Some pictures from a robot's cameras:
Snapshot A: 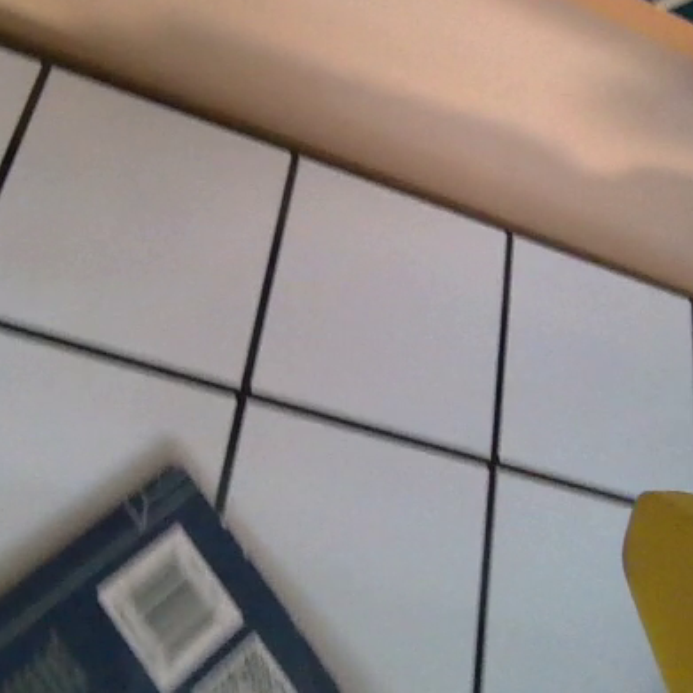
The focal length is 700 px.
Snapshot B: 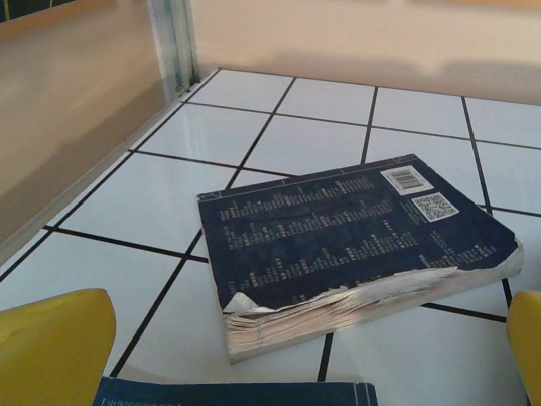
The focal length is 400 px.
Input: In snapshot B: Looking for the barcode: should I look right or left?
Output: Right.
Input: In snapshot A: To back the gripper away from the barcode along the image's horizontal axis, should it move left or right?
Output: Right.
